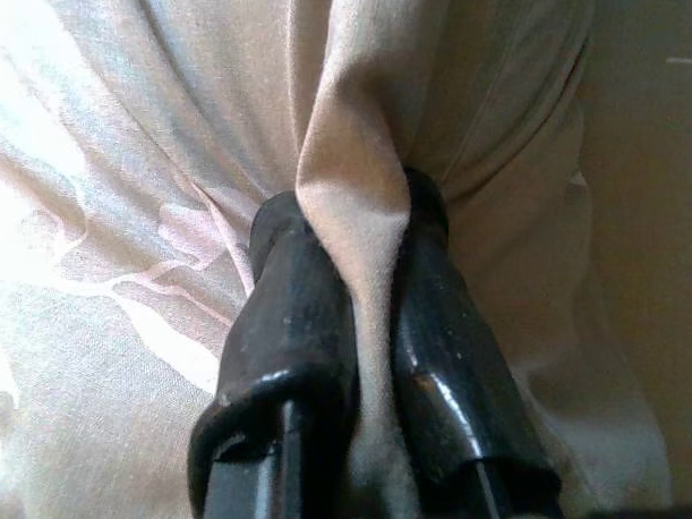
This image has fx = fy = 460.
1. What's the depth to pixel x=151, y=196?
99 mm
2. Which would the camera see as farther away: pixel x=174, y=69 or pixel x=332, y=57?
pixel x=174, y=69
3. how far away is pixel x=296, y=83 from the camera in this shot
73 mm
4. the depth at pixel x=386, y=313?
58 mm
